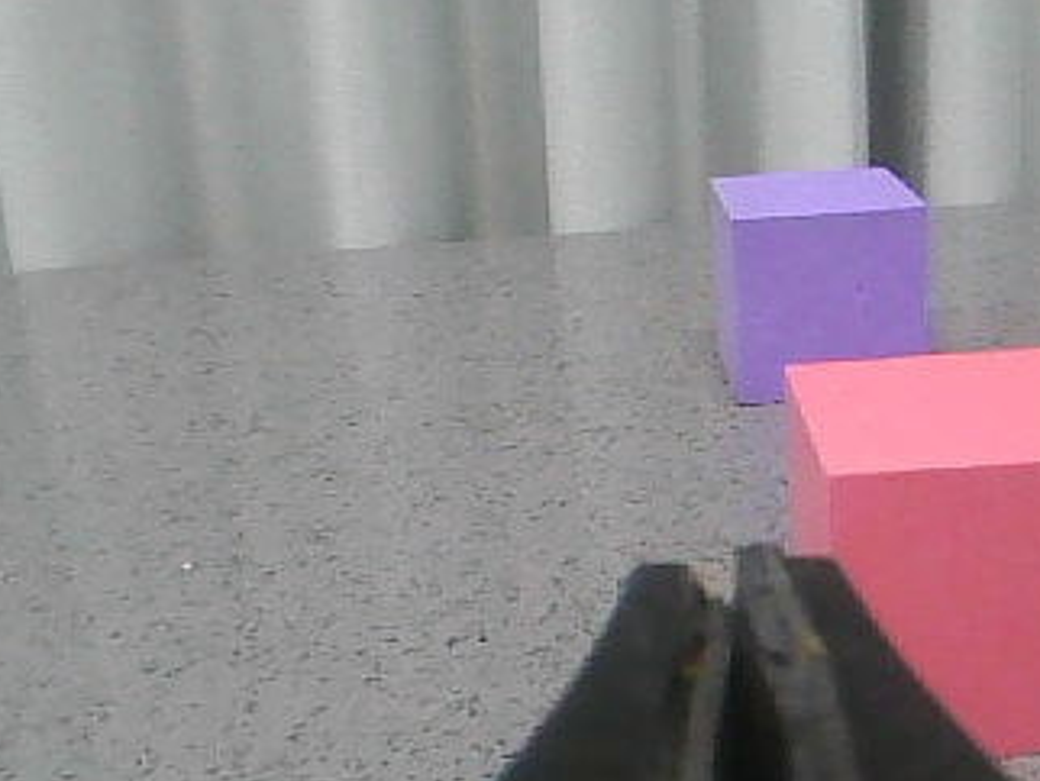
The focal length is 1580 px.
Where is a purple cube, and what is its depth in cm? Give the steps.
Pixel: (821, 250)
Opposite edges: (719, 290), (928, 278)
Size in the image = √((928 - 719)² + (290 - 278)²) = 209 px
Actual size ≈ 6.5 cm
Distance = focal length · actual size / size in the image = 1580 · 6.5 / 209 = 49.1 cm
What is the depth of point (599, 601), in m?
0.372
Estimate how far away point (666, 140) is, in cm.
72.7
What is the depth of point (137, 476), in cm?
45.9
